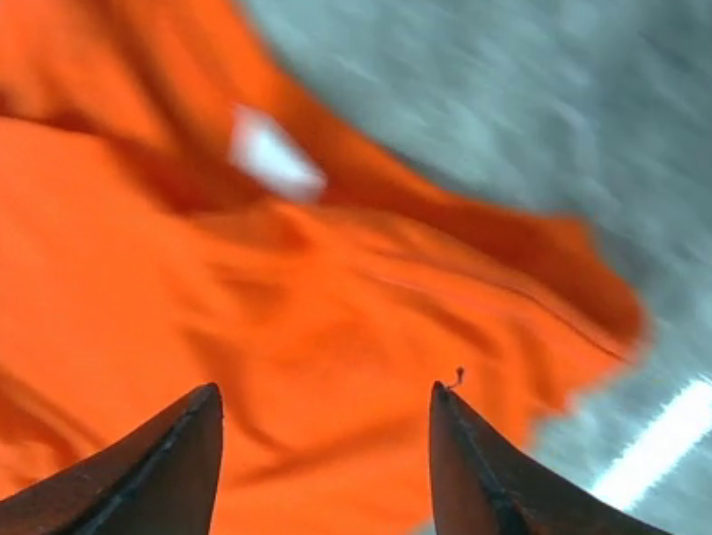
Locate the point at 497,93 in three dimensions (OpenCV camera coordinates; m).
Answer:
(0.038, -0.047, 0.196)

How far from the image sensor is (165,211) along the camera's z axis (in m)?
0.226

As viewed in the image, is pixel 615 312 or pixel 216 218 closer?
pixel 615 312

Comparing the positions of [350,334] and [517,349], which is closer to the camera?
[517,349]

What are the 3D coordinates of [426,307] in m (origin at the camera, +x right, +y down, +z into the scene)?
(0.020, 0.011, 0.199)

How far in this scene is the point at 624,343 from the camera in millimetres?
189

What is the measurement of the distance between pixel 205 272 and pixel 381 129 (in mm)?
71

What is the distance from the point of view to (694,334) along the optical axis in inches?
7.45

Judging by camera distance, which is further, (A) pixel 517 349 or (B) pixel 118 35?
(B) pixel 118 35

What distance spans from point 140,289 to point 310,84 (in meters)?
0.093

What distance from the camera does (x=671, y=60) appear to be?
0.176 meters

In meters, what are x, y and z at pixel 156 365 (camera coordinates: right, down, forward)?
(-0.073, 0.036, 0.258)

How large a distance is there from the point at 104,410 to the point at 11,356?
1.86 inches

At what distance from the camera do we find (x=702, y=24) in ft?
0.562

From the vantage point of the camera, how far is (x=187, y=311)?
239 millimetres

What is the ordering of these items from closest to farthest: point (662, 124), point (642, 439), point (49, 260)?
point (662, 124)
point (642, 439)
point (49, 260)

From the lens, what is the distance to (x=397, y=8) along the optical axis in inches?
7.92

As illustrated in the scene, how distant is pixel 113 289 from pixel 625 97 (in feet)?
0.589

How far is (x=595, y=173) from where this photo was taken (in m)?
0.190

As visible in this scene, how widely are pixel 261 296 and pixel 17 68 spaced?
4.61 inches

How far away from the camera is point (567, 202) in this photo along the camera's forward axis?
0.639 ft

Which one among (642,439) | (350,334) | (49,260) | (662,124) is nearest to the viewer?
(662,124)

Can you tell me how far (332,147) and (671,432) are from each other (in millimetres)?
128
